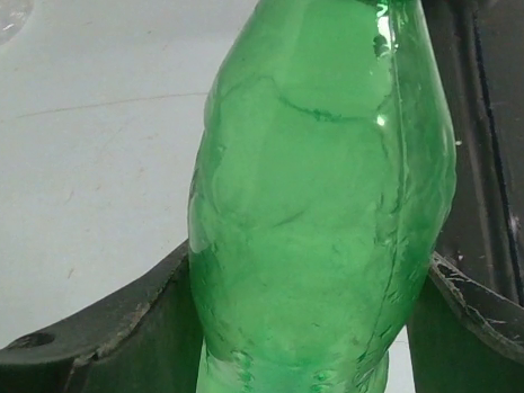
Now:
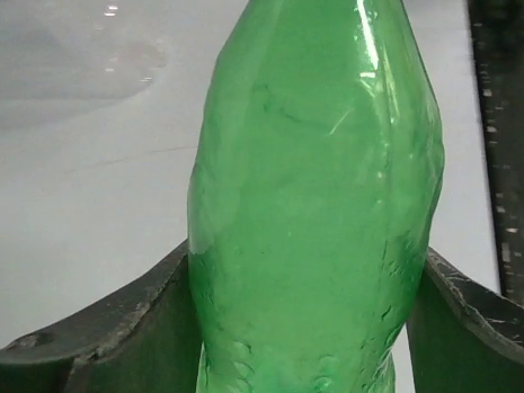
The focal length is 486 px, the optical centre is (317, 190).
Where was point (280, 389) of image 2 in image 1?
moved
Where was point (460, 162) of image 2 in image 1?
hidden
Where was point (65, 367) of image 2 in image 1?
on the gripper
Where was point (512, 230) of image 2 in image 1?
hidden
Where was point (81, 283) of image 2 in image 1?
out of view
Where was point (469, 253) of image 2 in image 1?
hidden
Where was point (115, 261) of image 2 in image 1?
out of view
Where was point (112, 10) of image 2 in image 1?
out of view
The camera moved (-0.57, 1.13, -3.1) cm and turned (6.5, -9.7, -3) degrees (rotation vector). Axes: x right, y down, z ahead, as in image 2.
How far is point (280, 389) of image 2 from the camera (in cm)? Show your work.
Same point in image 1: it moved, so can't triangulate
Estimated depth ≈ 11.4 cm
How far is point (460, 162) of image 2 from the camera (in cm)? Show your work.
Same point in image 1: hidden, so can't triangulate
Estimated depth ≈ 38.6 cm
